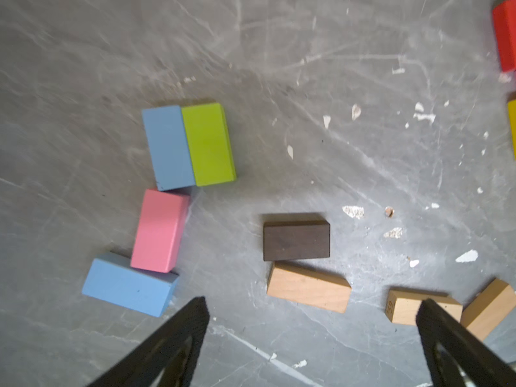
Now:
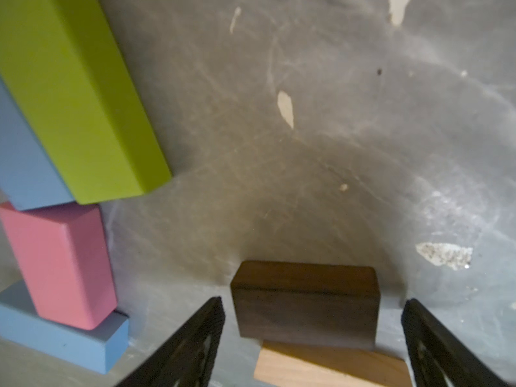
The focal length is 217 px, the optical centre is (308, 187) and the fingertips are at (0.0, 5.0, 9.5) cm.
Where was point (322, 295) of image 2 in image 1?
[306, 226]
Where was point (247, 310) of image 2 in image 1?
[270, 240]
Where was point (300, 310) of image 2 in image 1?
[296, 236]
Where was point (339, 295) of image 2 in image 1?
[313, 225]
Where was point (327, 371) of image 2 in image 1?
[308, 278]
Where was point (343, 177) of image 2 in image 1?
[311, 178]
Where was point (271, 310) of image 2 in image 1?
[281, 239]
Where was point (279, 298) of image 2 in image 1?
[286, 230]
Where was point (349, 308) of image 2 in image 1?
[318, 232]
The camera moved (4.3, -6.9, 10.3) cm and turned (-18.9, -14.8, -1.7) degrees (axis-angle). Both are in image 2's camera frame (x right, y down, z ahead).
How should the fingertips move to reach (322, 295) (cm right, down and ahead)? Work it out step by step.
In image 1: (306, 226)
Lens distortion: small
Without the rotation = (306, 226) rotated by (18.9, 14.8, 1.7) degrees = (363, 154)
Shift in y = 154 - 295 = -141 px
Pixels from centre = 154 - 187 = -33 px
Depth = (focal length * move down - pixels from centre * move ahead) / shift = (217 * (-6.9) - (-33) * 10.3) / (-141) = (-1497.3 - (-339.9)) / (-141) = -1157.4 / (-141) = 8.2 cm
Right of the camera: about 0.5 cm
Down from the camera: about 3.8 cm
From the fingertips = (right, down, depth) - fingertips = (0.5, 3.8, 8.2) - (0.0, 5.0, 9.5) = (0.5, -1.2, -1.3) cm
Between the fingers? maybe
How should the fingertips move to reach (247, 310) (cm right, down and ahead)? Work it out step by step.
In image 1: (270, 240)
Lens distortion: small
Without the rotation = (270, 240) rotated by (18.9, 14.8, 1.7) degrees = (327, 167)
Shift in y = 167 - 310 = -143 px
Pixels from centre = 167 - 187 = -20 px
Depth = (focal length * move down - pixels from centre * move ahead) / shift = (217 * (-6.9) - (-20) * 10.3) / (-143) = (-1497.3 - (-206)) / (-143) = -1291.3 / (-143) = 9.0 cm
Right of the camera: about -2.5 cm
Down from the camera: about 4.8 cm
From the fingertips = (right, down, depth) - fingertips = (-2.5, 4.8, 9.0) - (0.0, 5.0, 9.5) = (-2.5, -0.2, -0.5) cm
Between the fingers? maybe
